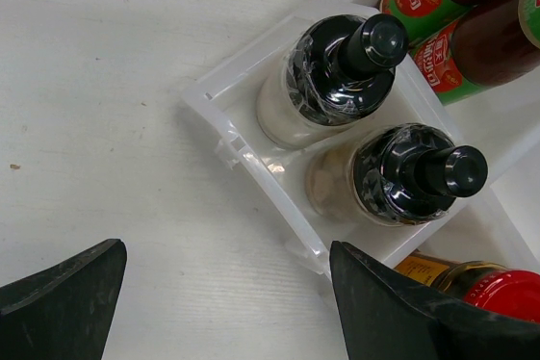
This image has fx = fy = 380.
1. Sideways move to line up with the red-lidded jar located at (514, 294), please.
0.152 m to the right
2. What's the approach distance from the fingertips to the red-lidded jar located at (514, 294)?
0.009 m
